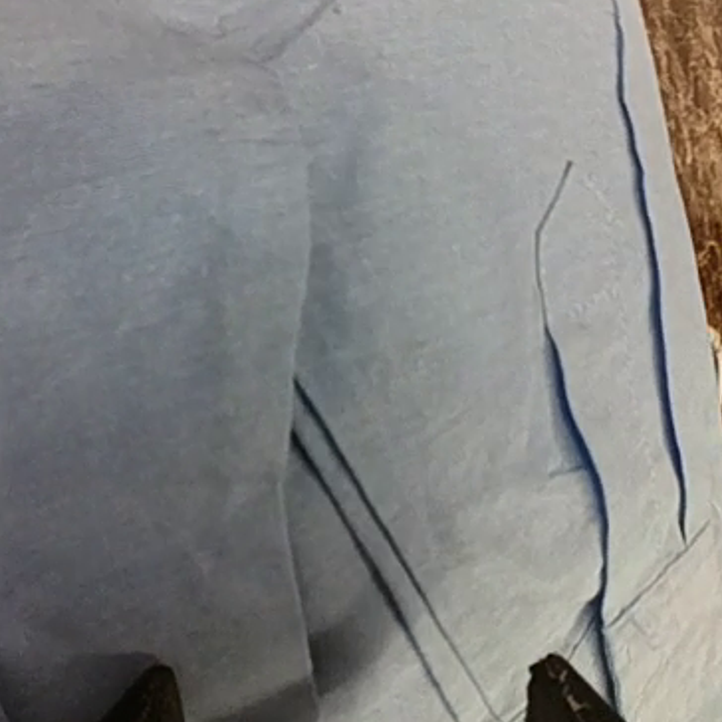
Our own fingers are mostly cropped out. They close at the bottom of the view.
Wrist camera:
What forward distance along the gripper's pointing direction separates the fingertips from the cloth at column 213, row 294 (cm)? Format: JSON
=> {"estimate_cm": 3.4}
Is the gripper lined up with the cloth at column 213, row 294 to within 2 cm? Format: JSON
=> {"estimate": false}
